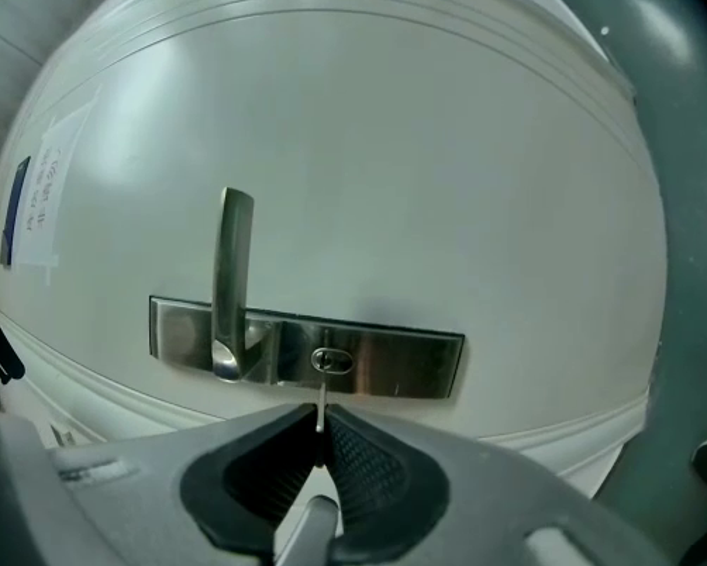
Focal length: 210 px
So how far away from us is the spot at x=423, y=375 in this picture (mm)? ~179 millimetres
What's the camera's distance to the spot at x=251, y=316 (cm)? ~16.0 centimetres
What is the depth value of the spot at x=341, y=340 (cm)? ~16.8 centimetres
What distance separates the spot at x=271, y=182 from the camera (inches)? ~6.6 inches
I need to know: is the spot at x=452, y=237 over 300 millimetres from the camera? Nope
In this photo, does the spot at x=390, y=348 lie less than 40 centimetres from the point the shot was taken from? Yep
